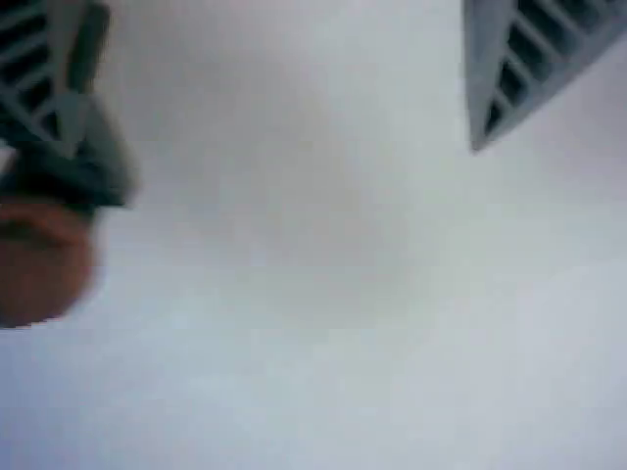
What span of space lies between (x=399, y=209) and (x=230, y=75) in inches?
5.27

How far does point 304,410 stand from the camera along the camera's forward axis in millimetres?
250

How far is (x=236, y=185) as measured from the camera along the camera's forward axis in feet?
0.951

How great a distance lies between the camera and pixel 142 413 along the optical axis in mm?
256

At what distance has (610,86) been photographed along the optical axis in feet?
0.900

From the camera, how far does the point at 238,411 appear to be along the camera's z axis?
9.95 inches

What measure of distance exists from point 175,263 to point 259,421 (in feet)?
0.357

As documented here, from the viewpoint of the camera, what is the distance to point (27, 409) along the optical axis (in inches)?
10.29

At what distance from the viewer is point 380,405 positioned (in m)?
0.248

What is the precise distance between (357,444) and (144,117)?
230 millimetres

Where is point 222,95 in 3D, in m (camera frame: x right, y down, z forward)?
(-0.056, -0.087, 0.277)

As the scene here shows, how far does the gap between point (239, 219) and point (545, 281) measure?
0.191 metres

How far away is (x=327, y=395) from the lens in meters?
0.252

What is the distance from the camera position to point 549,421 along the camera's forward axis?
240mm

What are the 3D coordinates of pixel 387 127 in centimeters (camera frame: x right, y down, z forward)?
(4.7, -6.8, 28.1)

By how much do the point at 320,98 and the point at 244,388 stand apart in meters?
0.181

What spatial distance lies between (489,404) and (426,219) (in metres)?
0.112

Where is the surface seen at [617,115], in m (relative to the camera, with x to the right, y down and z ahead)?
(0.190, -0.075, 0.276)
